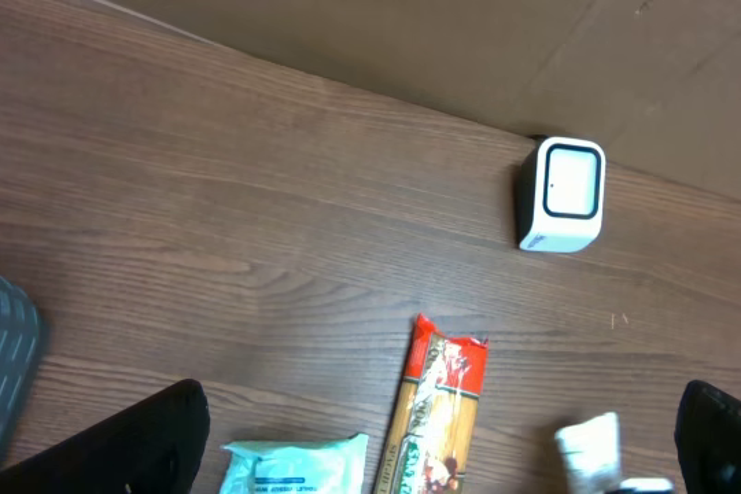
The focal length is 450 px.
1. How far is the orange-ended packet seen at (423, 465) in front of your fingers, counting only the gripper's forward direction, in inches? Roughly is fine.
9in along the approach axis.
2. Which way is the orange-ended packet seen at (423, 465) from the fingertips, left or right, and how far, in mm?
Something like 13mm to the left.
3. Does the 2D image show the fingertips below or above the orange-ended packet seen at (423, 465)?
The fingertips appear above the orange-ended packet seen at (423, 465) in the 2D image.
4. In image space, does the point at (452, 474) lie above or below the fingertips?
In the 2D image, the point at (452, 474) is below the fingertips.
